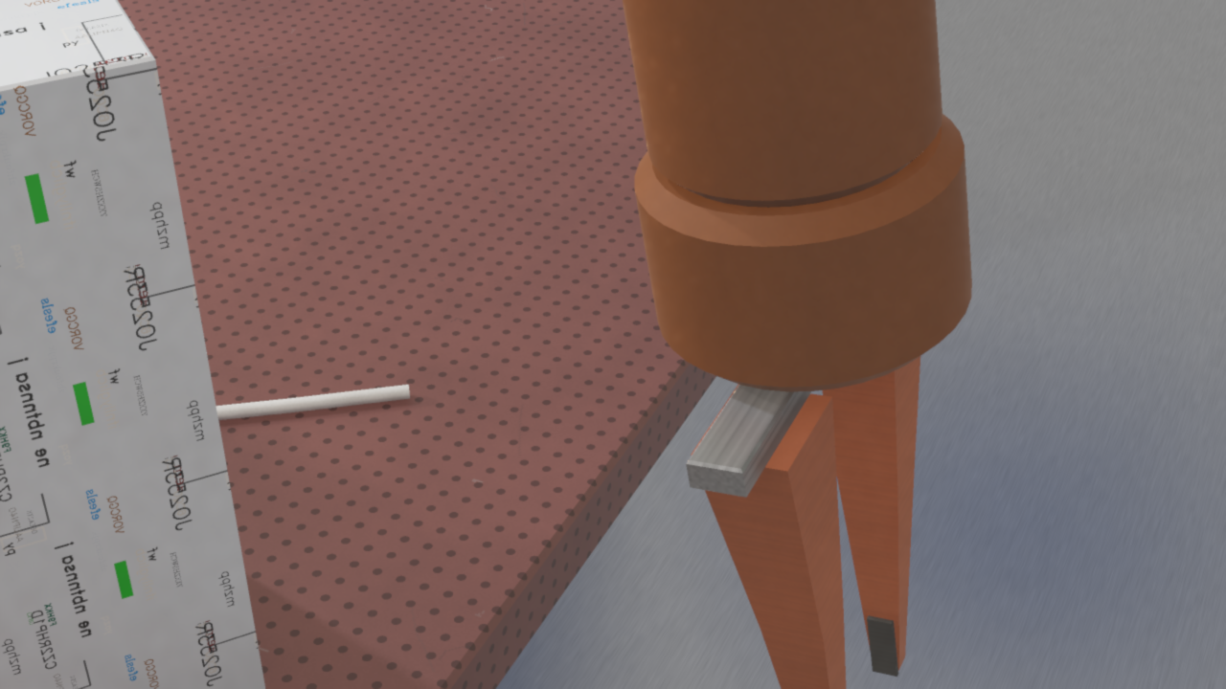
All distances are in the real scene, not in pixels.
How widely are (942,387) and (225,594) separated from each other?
1.52 metres

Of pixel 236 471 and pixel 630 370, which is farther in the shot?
pixel 630 370

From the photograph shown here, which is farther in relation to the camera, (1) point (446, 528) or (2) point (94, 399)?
(1) point (446, 528)

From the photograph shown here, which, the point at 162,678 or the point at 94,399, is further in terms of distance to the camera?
the point at 162,678

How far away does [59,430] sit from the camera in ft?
1.42

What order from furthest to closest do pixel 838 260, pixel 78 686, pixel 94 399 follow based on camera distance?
pixel 78 686, pixel 94 399, pixel 838 260

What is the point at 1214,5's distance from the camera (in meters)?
2.76

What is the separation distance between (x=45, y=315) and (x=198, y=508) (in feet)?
0.24

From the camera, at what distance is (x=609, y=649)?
5.249 ft

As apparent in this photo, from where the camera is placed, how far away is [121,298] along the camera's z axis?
16.61 inches

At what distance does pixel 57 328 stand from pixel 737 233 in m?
0.20

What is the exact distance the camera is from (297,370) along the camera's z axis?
644mm

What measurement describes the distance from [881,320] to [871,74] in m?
0.04

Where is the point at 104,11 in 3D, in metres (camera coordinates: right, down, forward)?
(-0.120, -0.079, 0.416)

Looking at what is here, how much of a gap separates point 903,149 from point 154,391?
230 millimetres

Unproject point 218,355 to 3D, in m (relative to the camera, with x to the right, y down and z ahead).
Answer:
(-0.147, 0.004, 0.653)

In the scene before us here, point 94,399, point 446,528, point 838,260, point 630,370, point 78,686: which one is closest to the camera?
point 838,260

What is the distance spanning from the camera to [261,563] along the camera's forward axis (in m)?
0.56

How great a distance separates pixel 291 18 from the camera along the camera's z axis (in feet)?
2.96

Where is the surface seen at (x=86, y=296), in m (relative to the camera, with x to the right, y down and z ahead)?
(-0.125, -0.012, 0.418)

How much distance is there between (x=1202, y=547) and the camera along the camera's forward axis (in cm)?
170.4

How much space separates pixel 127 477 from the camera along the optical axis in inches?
17.68

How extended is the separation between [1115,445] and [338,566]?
142.4cm
